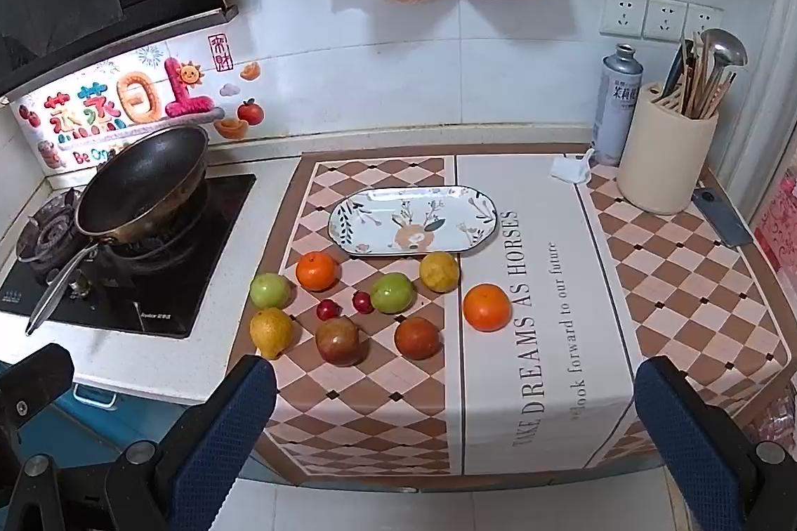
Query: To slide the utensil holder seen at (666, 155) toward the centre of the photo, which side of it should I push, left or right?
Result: right
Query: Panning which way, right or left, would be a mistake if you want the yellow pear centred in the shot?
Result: right
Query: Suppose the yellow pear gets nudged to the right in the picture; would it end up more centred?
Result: yes
